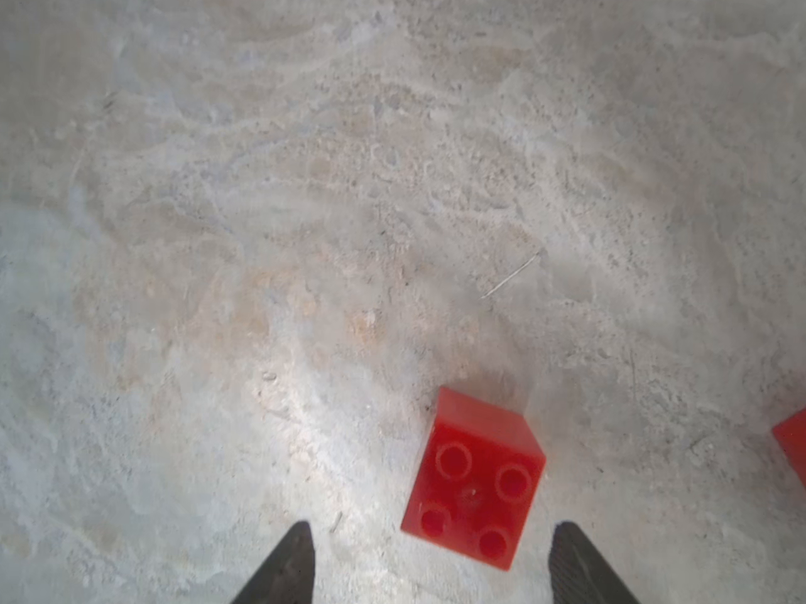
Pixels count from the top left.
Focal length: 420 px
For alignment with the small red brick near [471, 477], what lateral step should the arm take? The lateral move that lines the hand up with the small red brick near [471, 477] is 10mm right.
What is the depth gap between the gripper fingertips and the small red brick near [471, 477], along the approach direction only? The forward offset of the small red brick near [471, 477] from the gripper's fingertips along the gripper's axis is 22mm.
